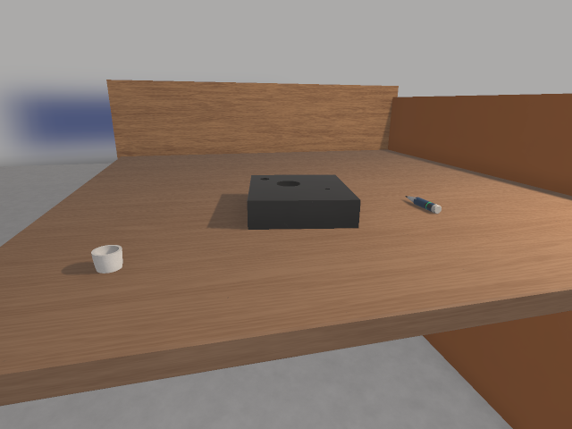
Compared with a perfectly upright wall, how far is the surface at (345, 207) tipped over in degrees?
0
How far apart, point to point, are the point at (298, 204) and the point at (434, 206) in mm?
249
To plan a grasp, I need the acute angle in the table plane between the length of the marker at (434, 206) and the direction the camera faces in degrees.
17
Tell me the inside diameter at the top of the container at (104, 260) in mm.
25
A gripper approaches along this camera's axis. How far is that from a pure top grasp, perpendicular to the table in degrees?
72
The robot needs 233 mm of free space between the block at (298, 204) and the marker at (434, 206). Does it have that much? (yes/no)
no
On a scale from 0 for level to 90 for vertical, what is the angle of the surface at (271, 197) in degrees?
2
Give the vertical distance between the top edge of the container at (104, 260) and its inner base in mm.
18
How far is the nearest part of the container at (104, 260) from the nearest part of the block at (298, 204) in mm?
175
